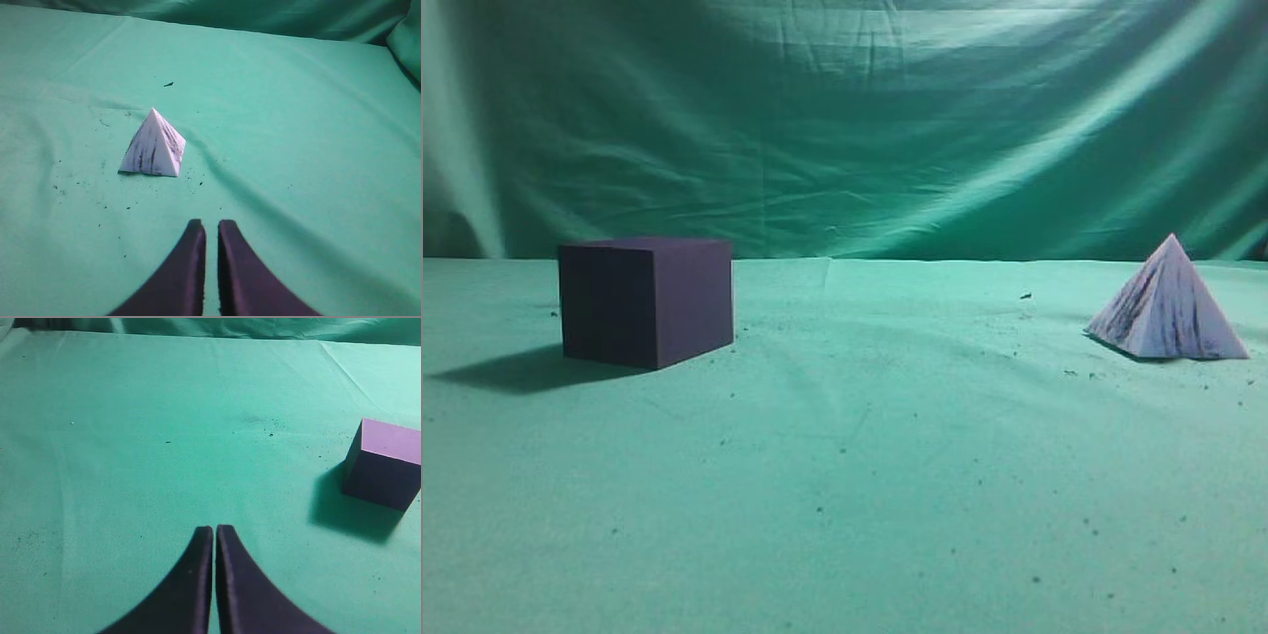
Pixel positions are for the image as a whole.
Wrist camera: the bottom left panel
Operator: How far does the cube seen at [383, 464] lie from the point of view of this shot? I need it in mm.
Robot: The camera is 301 millimetres from the cube seen at [383, 464].
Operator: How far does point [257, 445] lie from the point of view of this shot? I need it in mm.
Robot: The camera is 398 millimetres from point [257, 445].
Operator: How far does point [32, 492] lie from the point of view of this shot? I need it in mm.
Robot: The camera is 323 millimetres from point [32, 492].
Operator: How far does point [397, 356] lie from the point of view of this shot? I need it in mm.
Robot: The camera is 629 millimetres from point [397, 356].
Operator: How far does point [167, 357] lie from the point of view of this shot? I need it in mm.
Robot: The camera is 587 millimetres from point [167, 357].
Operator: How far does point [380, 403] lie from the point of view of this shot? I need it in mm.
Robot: The camera is 490 millimetres from point [380, 403].
